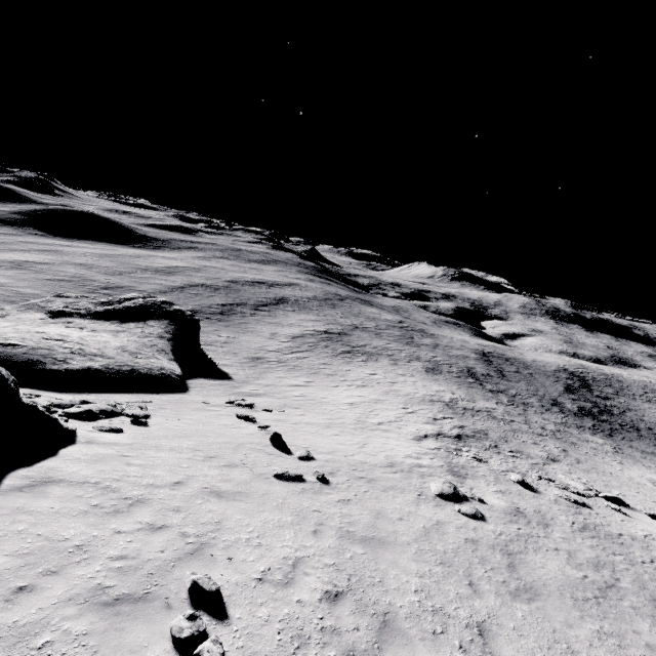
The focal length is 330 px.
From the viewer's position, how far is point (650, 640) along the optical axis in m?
7.97

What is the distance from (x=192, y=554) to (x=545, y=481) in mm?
20068

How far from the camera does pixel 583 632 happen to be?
762cm

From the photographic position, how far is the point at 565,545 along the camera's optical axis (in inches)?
458

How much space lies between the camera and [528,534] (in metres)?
11.8

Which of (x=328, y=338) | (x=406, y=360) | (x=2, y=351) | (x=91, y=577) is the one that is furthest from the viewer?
(x=328, y=338)

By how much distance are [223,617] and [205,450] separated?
7.54m

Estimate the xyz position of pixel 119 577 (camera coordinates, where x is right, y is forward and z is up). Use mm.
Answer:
(-3704, 5824, -4432)

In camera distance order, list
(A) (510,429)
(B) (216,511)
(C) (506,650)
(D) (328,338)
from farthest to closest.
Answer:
(D) (328,338)
(A) (510,429)
(B) (216,511)
(C) (506,650)

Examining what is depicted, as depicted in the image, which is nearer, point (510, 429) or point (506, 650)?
point (506, 650)

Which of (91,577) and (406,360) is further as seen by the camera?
(406,360)

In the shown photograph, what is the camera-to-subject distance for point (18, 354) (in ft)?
63.6

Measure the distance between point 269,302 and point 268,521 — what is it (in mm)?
62721

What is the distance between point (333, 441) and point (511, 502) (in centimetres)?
851

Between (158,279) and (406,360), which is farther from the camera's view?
(158,279)

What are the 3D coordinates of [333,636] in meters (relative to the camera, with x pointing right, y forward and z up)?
(0.10, 5.89, -5.53)

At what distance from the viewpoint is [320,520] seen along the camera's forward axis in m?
9.45

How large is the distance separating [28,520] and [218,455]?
623 cm

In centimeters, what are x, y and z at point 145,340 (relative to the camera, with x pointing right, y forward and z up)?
(-1643, 2945, -115)

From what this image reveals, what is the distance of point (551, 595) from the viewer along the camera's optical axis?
8.69m

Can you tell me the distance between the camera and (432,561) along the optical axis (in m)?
8.89

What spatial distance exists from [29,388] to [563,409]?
55989 millimetres

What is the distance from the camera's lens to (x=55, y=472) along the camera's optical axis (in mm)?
8375
